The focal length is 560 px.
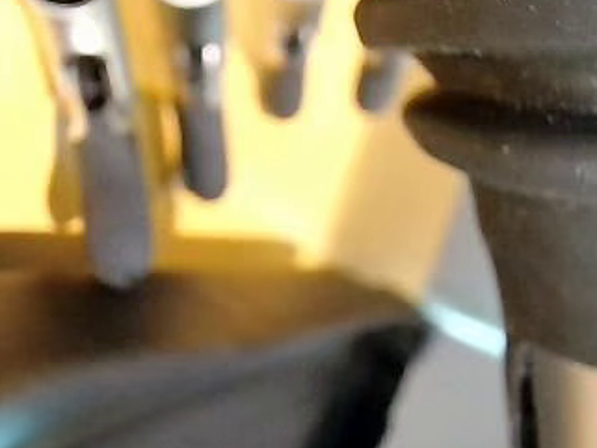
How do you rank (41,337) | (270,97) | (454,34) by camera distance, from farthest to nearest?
(270,97)
(41,337)
(454,34)

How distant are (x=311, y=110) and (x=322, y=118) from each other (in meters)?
0.01

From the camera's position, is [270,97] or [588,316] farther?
[270,97]

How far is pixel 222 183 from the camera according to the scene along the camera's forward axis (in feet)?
0.58

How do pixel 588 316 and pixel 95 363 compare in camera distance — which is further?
pixel 95 363

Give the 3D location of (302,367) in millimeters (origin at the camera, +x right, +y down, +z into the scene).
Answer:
(1, 47, 185)

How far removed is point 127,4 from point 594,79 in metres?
0.11

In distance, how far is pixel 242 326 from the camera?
0.16 meters

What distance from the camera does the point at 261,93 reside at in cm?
16.9

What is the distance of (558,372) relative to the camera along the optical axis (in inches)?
2.70

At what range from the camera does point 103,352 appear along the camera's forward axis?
11.9cm

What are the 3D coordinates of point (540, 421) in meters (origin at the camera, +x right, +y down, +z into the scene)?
(0.029, 0.024, 0.075)

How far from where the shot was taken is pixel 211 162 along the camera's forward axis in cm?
16.6

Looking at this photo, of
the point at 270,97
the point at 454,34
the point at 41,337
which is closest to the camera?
the point at 454,34

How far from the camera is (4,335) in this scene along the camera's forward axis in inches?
4.38

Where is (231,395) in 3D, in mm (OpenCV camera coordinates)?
(-21, 53, 173)

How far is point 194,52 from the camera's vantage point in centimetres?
13.3

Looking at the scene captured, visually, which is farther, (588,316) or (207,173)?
(207,173)

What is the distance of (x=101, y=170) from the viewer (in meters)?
0.12

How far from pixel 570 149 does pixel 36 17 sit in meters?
0.10

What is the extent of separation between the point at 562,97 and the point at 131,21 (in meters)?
0.11

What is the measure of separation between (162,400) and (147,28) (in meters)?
0.10
